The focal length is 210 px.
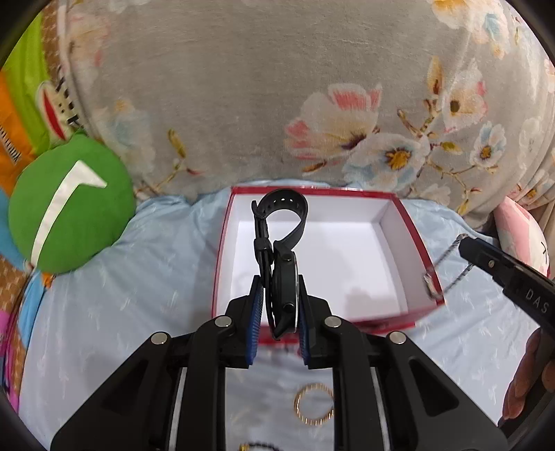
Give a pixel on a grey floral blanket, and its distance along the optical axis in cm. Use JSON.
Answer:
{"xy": [278, 87], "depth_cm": 30.1}

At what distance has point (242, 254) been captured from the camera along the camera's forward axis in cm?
38.3

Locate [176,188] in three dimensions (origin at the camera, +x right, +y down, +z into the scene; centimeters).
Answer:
(-24.5, -8.8, 46.9)

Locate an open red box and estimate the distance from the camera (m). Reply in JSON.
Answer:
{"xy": [413, 229], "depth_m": 0.329}

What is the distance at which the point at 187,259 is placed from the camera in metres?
0.364

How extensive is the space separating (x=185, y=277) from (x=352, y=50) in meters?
0.475

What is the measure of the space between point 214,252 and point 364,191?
1.008ft

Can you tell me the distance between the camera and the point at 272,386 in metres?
0.224

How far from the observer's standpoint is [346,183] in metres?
0.487

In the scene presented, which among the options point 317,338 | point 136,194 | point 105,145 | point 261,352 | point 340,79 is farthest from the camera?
point 136,194

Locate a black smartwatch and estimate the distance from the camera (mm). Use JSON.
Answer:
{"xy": [283, 288], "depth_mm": 96}

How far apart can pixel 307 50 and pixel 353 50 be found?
76 millimetres

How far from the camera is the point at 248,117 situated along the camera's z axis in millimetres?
348

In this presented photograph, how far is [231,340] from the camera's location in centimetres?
6.8

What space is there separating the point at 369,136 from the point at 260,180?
0.256 metres

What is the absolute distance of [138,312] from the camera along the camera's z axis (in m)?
0.278

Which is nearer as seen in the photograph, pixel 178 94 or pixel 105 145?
pixel 178 94

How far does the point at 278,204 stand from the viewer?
0.161 m

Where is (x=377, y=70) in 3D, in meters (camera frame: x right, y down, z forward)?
(0.170, -0.261, 0.261)

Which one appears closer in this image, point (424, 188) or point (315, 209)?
point (315, 209)

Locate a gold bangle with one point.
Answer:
(314,404)

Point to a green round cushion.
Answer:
(69, 201)
